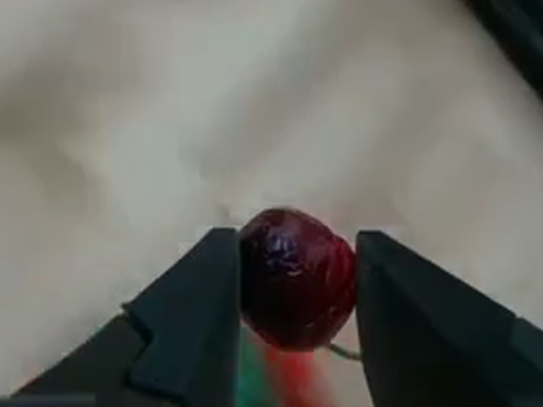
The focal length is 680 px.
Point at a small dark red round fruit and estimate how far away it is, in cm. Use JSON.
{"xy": [293, 273], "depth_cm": 10.7}
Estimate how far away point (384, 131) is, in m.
0.42
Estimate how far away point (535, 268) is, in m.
0.46
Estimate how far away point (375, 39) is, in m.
0.45
